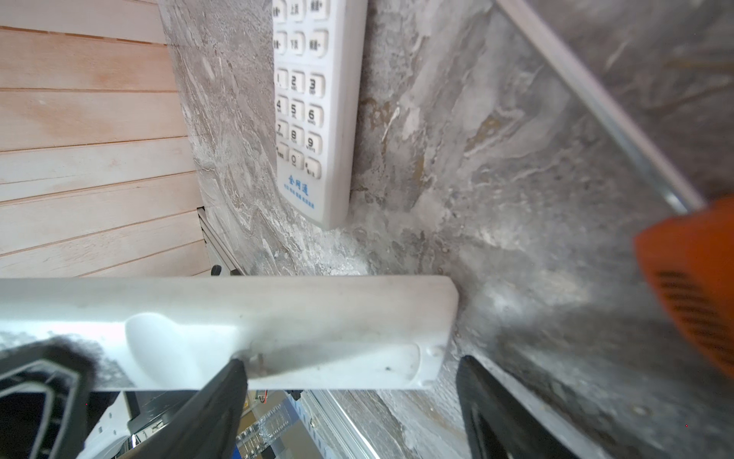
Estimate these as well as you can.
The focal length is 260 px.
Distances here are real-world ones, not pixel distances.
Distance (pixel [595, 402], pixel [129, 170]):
611 mm
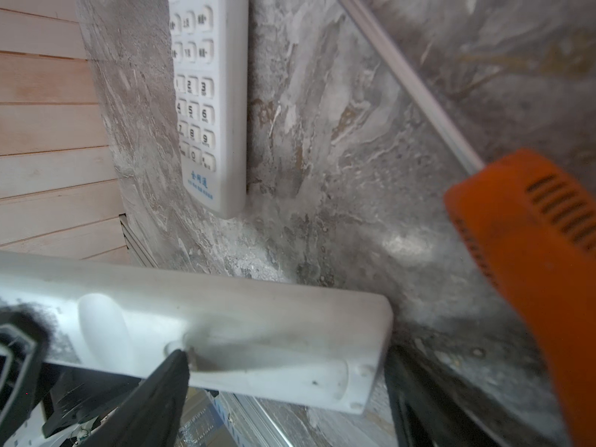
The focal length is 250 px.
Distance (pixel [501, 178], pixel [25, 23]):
603 mm
